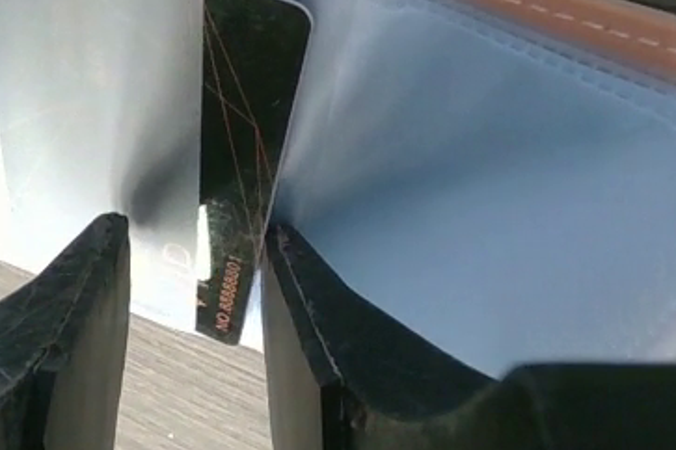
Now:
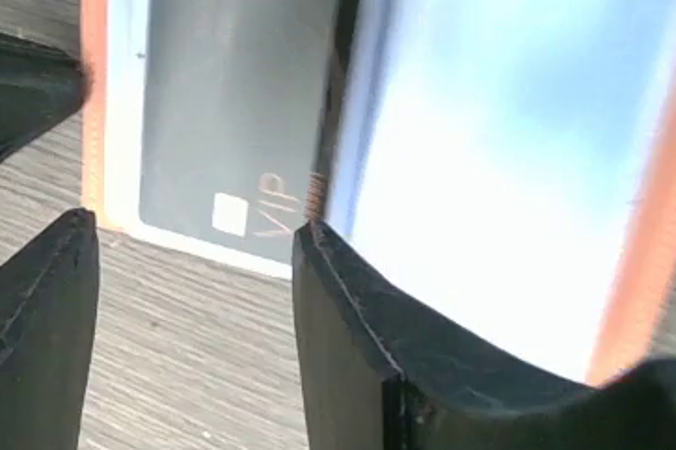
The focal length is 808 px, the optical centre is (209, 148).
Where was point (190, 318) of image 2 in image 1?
hidden
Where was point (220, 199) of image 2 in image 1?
hidden
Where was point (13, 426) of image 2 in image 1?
on the gripper
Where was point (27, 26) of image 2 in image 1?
out of view
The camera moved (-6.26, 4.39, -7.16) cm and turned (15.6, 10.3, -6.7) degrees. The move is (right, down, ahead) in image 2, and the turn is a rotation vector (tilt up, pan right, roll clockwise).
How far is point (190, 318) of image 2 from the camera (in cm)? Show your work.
Match in image 1: hidden, so can't triangulate
Estimated depth ≈ 25.6 cm
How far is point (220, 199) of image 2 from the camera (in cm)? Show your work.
Match in image 1: hidden, so can't triangulate
Estimated depth ≈ 22.3 cm
